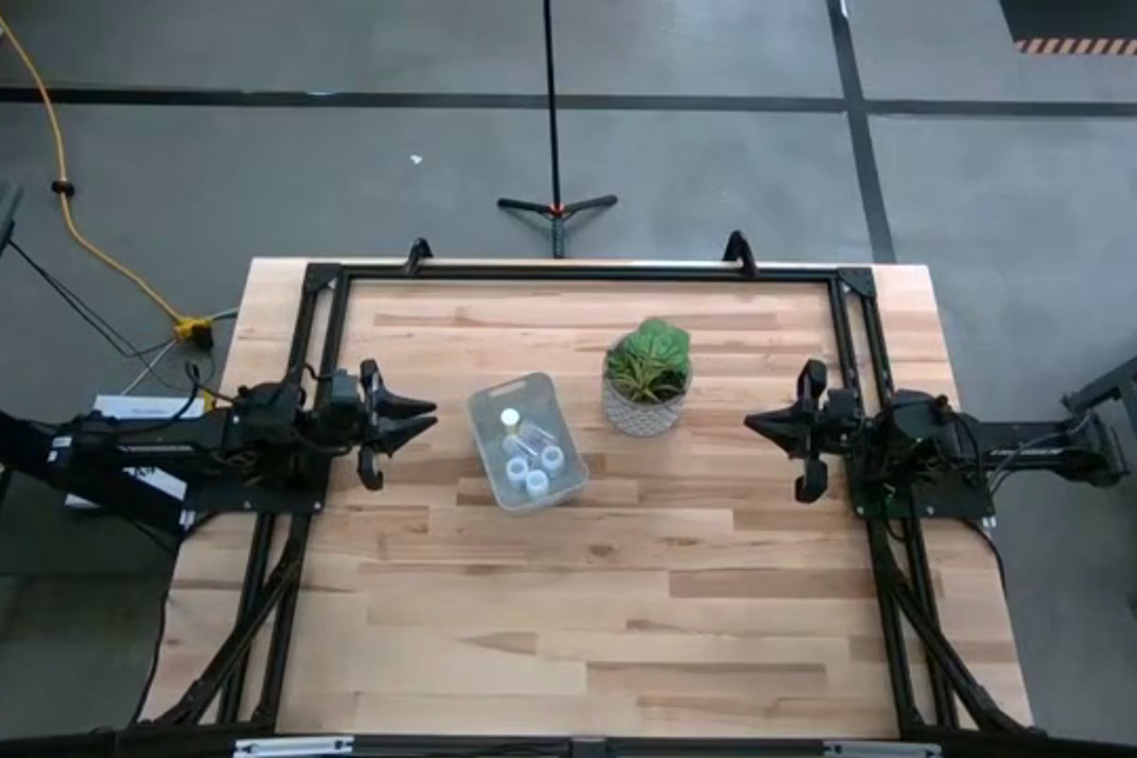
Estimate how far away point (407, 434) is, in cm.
88.3
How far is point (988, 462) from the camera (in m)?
0.911
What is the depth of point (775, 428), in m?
0.876
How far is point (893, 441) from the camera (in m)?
0.819
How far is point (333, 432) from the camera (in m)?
0.853
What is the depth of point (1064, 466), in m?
0.909
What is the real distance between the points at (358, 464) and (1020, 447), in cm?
83.2
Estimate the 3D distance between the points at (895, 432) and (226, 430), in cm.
83.1
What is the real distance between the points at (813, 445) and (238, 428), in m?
0.734
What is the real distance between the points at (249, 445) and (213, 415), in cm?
8.2
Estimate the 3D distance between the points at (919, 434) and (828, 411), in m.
0.102
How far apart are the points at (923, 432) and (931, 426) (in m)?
0.015
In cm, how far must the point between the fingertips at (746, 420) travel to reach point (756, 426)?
1.6
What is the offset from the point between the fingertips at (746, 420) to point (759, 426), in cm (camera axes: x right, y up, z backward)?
1.4, -0.8, 1.0
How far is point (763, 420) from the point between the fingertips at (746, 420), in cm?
2.2
